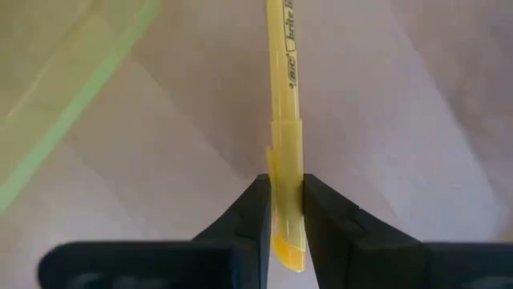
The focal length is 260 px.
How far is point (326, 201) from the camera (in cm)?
7.7
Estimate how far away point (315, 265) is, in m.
0.08
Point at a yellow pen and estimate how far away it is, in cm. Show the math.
Position in the image: (285, 152)
Edge pixels: (273, 135), (301, 135)
Apparent size = 301 - 273 = 28 px
True size ≈ 1.1 cm
Distance from the camera = focal length × true size / apparent size = 260 × 1.1 / 28 = 10.2 cm
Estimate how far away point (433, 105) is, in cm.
11.5
